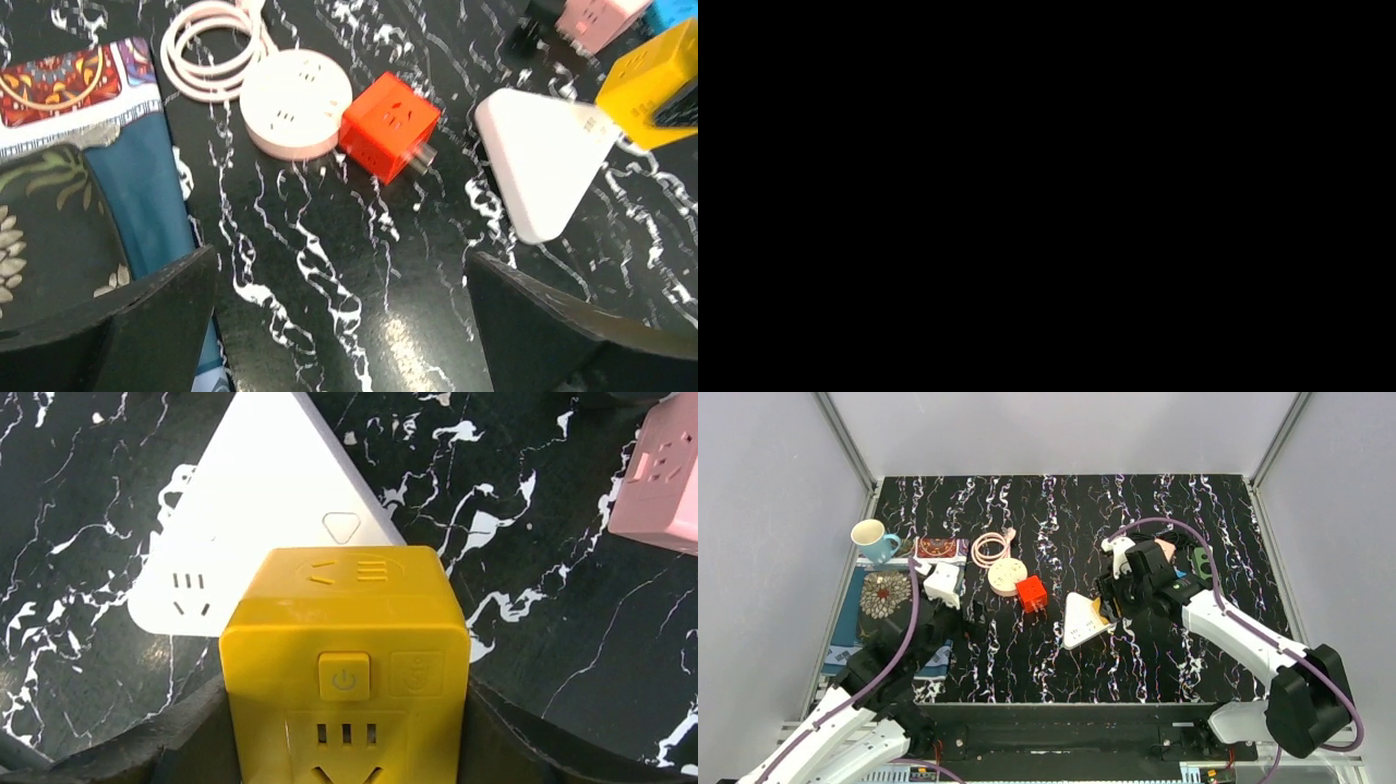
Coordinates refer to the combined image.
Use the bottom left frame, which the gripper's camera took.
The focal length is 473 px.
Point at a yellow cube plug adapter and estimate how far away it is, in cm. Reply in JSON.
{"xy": [346, 679], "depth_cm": 10.9}
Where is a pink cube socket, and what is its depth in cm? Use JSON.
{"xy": [685, 475], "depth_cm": 17.1}
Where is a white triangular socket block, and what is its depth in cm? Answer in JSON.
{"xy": [272, 500], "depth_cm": 20.2}
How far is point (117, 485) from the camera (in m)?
0.253
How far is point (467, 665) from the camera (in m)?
0.110
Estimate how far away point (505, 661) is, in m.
0.245
